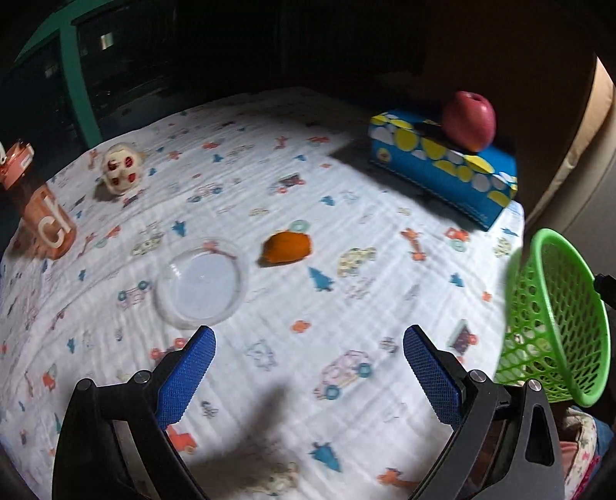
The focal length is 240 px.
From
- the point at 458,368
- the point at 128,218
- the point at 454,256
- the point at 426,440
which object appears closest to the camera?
the point at 458,368

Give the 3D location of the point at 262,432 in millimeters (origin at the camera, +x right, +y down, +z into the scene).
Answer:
(-34, 132, 147)

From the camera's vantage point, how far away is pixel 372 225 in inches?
10.71

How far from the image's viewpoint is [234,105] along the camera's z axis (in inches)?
19.87

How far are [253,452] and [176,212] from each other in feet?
0.962

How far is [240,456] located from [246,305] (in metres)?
0.136

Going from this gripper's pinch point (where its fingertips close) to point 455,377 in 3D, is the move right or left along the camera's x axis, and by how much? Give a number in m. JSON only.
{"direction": "right", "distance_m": 0.054}

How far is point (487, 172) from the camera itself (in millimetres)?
216

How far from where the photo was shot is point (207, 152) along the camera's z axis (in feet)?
1.218

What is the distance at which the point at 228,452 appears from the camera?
0.133m

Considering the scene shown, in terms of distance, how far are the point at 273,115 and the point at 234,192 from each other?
294mm

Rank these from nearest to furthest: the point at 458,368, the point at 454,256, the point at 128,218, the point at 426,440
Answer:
the point at 458,368
the point at 426,440
the point at 454,256
the point at 128,218

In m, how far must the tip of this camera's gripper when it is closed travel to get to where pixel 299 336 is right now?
0.072

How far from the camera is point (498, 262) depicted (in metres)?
0.236

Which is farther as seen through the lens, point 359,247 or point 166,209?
point 166,209

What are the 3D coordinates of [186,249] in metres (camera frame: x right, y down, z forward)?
(-0.138, -0.015, 0.246)

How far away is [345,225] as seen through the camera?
271mm

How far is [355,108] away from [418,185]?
356 mm

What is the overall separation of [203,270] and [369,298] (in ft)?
0.558

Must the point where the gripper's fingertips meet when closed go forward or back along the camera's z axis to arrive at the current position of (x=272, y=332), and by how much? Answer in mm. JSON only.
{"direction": "forward", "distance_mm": 67}

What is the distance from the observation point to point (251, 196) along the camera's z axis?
298 mm

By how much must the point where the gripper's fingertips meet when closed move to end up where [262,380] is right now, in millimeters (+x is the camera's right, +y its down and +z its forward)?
(-36, 61, 42)

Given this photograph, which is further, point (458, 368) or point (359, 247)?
point (359, 247)

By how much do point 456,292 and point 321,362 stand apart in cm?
16.0

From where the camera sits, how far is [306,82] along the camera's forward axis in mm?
631

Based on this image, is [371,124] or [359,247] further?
[371,124]

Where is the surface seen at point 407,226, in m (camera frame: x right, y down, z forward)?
(0.123, -0.044, 0.272)
